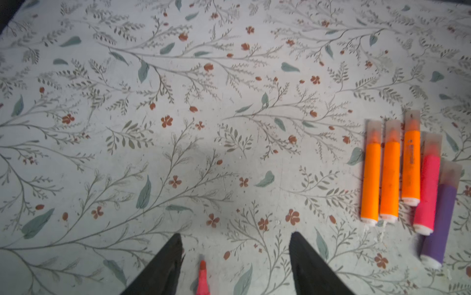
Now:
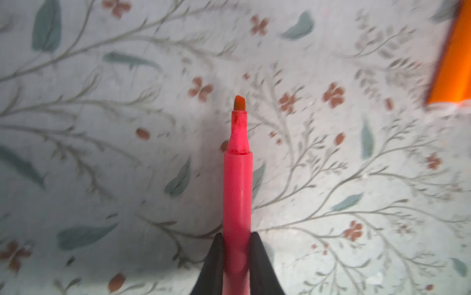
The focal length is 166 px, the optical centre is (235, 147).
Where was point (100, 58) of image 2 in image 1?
[164, 208]
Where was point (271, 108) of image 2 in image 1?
[254, 227]
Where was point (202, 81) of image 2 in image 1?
[213, 216]
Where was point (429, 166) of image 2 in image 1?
[378, 265]
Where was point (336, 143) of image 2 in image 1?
hidden
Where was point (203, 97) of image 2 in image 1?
[214, 225]
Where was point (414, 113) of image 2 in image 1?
[353, 223]
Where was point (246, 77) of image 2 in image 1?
[238, 210]
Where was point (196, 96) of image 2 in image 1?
[210, 224]
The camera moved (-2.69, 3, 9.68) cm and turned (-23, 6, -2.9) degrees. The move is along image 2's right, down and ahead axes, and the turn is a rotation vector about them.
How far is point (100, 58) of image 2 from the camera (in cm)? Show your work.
Same point in image 1: (164, 208)
Lens distortion: small, but non-square pixels can throw off triangulation
Depth: about 9.2 cm
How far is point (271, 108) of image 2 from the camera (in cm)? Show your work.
Same point in image 1: (254, 227)
Lens distortion: small, but non-square pixels can throw off triangulation
Depth: about 11.0 cm
